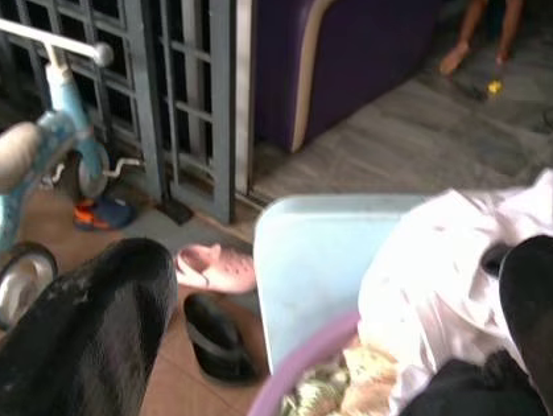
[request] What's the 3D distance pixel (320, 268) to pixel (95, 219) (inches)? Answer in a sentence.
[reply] Pixel (95, 219) lies at a distance from pixel (320, 268) of about 37.4 in.
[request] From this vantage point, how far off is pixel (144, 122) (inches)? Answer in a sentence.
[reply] From where the picture was taken, pixel (144, 122) is about 47.3 in away.
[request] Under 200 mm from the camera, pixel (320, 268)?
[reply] no
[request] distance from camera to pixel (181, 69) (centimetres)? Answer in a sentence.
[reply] Looking through the camera, pixel (181, 69) is about 116.6 cm away.
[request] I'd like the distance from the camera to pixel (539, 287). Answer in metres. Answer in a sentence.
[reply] Pixel (539, 287) sits 0.085 m from the camera.
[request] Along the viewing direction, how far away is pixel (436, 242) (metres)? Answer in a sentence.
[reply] From the lens, pixel (436, 242) is about 0.338 m away.
